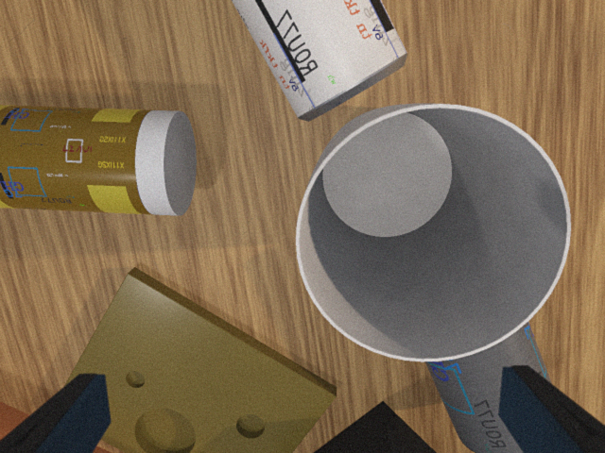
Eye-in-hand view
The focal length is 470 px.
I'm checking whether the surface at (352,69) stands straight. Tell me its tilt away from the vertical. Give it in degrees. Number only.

86

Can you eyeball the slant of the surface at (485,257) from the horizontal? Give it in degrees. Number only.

88

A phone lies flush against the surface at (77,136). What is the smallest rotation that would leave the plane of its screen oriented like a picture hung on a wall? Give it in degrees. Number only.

56

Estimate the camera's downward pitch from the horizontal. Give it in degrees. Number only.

74

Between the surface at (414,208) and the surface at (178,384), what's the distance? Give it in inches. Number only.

8.2

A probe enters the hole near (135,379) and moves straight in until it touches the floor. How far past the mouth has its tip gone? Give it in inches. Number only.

0.2

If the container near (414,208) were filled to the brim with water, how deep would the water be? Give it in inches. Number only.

5.4

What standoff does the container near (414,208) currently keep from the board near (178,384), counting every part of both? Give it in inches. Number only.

4.2

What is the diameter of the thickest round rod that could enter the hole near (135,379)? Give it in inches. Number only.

0.6

